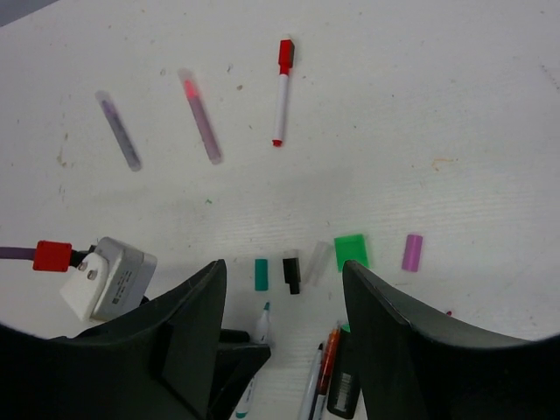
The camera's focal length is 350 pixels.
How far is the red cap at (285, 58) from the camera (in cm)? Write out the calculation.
Physical size ≈ 3.4 cm
Edge pixels: (284, 74), (288, 38)
Size in the image = √((288 - 284)² + (74 - 38)²) = 36 px
Depth = focal length · physical size / size in the image = 350 · 3.4 / 36 = 33.1 cm
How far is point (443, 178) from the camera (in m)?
0.29
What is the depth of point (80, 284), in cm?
19.4
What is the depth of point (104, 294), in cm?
19.1
